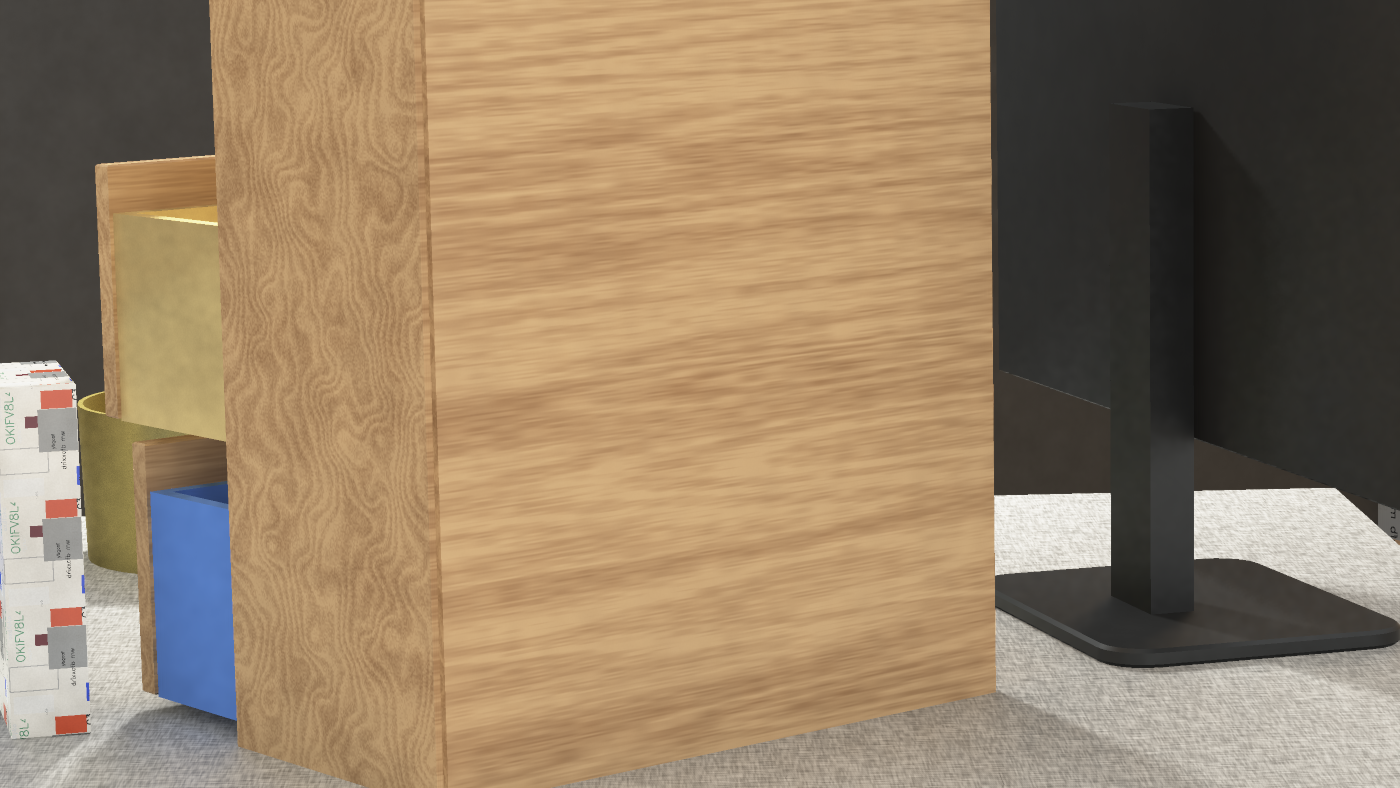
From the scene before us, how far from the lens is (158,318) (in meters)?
1.824

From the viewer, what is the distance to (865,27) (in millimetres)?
1768

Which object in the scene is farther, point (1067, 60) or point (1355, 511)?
point (1355, 511)

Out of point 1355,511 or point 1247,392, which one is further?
point 1355,511

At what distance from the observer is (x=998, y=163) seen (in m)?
2.253

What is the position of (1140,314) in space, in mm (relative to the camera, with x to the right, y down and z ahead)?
(234, -42, 1988)

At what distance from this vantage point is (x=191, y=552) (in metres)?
1.823

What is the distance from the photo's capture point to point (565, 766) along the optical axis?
1697 mm

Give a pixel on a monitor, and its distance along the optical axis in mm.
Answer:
(1203, 292), 1972 mm

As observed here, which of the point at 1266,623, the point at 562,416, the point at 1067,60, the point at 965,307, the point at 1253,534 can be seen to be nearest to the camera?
the point at 562,416

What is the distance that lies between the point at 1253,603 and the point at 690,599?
0.419 meters

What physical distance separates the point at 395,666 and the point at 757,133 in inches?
11.75

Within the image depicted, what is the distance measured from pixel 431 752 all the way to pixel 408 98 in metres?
0.290

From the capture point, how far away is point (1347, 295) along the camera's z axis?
1808mm

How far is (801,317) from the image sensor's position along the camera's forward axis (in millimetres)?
1761

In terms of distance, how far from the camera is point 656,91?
5.552 feet

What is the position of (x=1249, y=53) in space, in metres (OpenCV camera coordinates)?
(0.279, -0.173, 1.899)

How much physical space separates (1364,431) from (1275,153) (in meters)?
0.162
